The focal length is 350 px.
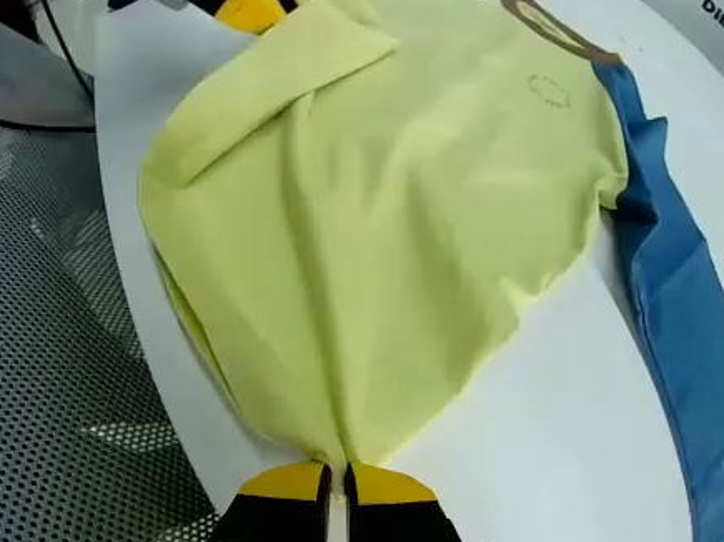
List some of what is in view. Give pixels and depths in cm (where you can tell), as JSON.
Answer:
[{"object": "shirt", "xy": [395, 187], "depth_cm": 16.0}, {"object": "blue sleeve", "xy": [694, 336]}]

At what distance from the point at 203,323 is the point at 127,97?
19.7 centimetres

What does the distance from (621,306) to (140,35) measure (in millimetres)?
437

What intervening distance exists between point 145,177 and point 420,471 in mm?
189

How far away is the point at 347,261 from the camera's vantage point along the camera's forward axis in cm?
14.4

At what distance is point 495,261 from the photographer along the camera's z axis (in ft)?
0.480

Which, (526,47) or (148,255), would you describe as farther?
(526,47)

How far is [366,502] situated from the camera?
7.8 cm

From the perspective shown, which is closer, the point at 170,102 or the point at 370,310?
the point at 370,310

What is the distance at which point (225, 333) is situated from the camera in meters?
0.129

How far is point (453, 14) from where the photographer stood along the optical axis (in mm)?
238

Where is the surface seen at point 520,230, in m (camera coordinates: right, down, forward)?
(0.074, -0.020, 0.154)

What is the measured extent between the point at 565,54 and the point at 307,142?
25.2cm

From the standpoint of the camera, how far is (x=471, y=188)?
0.530ft

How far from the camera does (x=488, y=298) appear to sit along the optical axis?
5.48 inches

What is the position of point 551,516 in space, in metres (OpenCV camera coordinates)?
(0.084, 0.100, 0.106)

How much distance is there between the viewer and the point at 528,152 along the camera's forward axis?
0.571 ft

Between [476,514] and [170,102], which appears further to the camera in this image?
[170,102]
